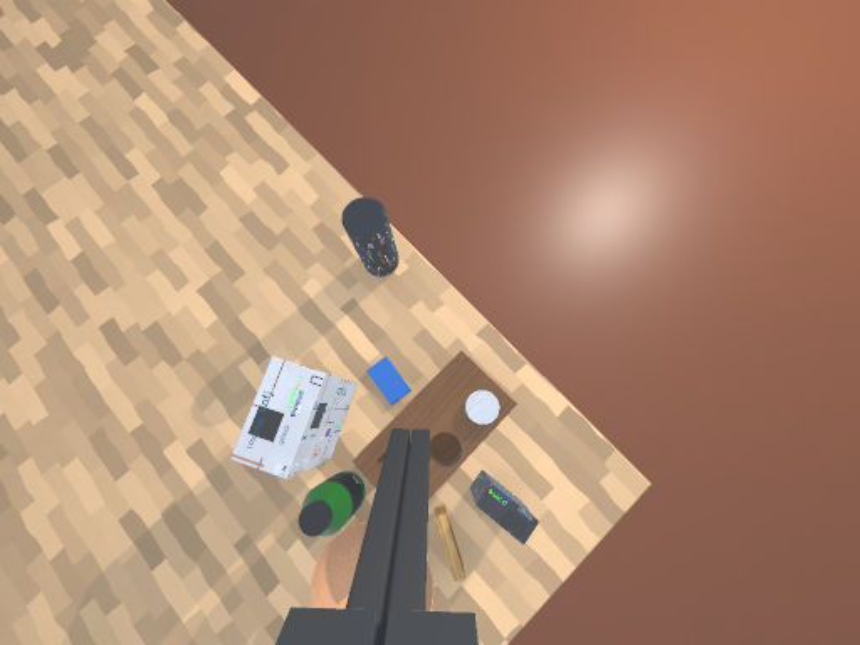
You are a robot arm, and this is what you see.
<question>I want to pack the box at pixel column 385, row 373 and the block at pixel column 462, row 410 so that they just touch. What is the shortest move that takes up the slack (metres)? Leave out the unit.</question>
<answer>0.015</answer>
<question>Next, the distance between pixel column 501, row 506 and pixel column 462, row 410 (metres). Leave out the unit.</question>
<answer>0.105</answer>
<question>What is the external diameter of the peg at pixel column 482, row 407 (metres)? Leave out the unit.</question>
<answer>0.038</answer>
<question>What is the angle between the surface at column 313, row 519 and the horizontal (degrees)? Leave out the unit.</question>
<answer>0</answer>
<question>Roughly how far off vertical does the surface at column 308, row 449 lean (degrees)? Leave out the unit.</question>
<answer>0</answer>
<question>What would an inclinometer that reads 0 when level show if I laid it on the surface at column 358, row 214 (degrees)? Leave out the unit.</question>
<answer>0</answer>
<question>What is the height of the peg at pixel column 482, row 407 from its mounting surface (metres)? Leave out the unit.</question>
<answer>0.011</answer>
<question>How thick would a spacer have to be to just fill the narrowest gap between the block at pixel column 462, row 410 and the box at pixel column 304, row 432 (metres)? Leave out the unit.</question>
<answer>0.042</answer>
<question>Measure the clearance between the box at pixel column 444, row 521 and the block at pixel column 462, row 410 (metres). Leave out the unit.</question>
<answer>0.022</answer>
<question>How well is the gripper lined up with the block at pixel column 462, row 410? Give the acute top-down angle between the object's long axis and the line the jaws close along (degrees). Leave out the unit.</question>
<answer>46</answer>
